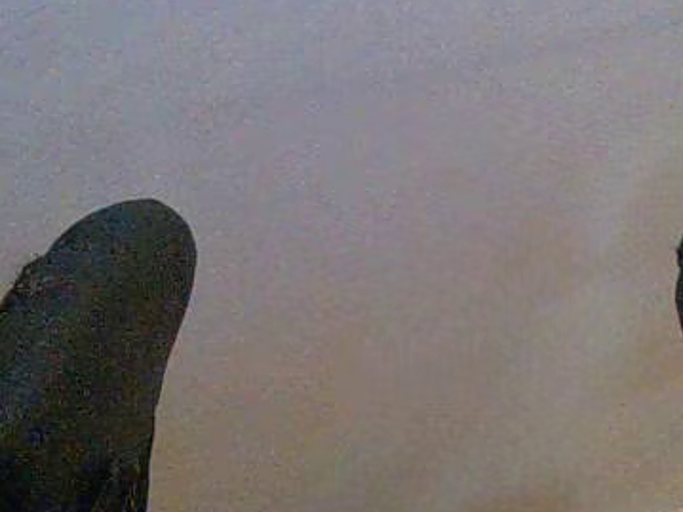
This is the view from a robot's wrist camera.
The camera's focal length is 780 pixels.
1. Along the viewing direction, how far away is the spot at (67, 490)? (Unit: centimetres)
Roughly 7.0 cm.
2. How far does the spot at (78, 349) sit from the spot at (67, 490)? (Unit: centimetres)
Roughly 1.2 cm.
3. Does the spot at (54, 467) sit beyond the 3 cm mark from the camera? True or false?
True.
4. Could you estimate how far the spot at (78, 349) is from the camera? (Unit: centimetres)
Roughly 7.1 cm.
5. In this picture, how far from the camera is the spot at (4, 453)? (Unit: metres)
Roughly 0.062 m.
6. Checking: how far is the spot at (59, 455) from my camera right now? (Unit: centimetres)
Roughly 6.8 cm.
